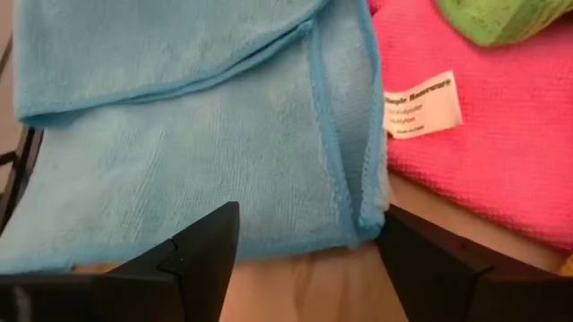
Where do I need to move, side to side and up and down, to be pointing at the white label in centimeters? A rough figure will do.
=> Just 4 centimeters to the right and 4 centimeters up.
Let me know the depth of the white label. (Unit: centimeters) A rough figure will do.
=> Roughly 11 centimeters.
